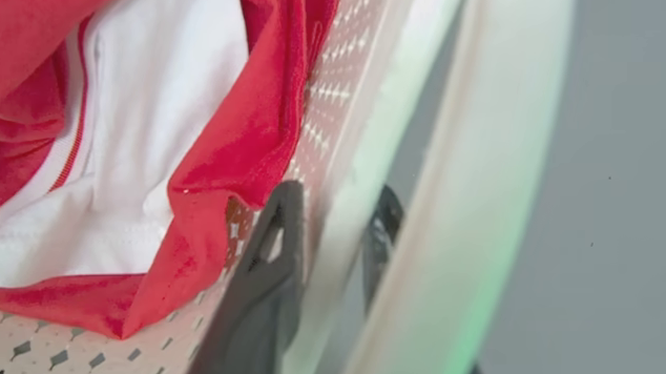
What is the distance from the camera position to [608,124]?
406mm

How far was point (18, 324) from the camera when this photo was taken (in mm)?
206

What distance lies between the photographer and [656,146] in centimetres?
40.8

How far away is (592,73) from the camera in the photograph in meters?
0.405

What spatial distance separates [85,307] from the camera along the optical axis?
20.6 cm

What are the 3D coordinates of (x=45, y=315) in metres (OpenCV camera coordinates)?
(-0.115, 0.051, 0.205)

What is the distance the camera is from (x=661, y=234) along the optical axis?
0.407m

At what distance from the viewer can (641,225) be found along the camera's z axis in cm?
40.7

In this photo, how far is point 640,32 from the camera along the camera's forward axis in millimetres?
406

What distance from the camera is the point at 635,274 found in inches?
15.87
